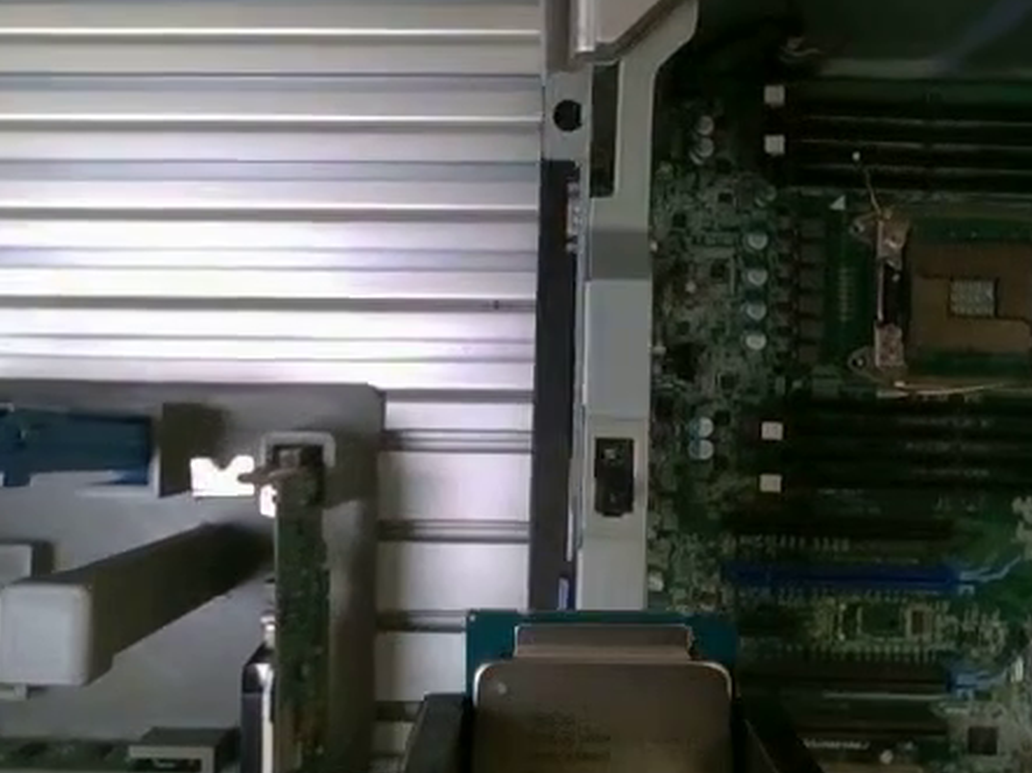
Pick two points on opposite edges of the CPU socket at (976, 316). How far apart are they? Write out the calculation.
Real span ≈ 6.8 cm
Edges: (976, 217), (976, 378)
Span in pixels = 378 − 217 = 161 px
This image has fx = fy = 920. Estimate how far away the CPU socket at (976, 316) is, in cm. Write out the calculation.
Depth = focal length × real span ÷ span in pixels = 920 × 6.8 ÷ 161 = 38.9 cm
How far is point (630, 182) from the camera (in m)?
0.25
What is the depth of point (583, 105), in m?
0.25
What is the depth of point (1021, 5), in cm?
31.8
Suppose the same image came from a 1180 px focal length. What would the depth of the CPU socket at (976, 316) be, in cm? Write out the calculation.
Depth = focal length × real span ÷ span in pixels = 1180 × 6.8 ÷ 161 = 49.8 cm
